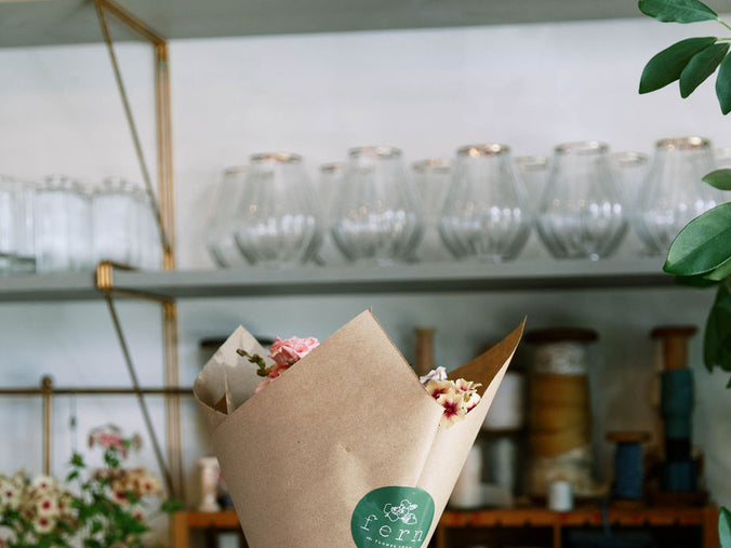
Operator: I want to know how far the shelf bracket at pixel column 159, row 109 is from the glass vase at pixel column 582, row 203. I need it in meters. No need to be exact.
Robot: 0.7 meters
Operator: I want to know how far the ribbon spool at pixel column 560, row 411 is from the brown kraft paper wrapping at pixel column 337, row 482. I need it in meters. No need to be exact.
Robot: 0.8 meters
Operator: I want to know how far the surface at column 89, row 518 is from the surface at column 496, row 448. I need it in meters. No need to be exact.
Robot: 0.6 meters
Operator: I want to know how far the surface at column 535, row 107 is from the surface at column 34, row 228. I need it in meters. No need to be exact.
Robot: 0.7 meters
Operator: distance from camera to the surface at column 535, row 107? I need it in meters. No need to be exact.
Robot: 2.5 meters
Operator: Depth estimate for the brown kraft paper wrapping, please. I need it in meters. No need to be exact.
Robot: 1.7 meters
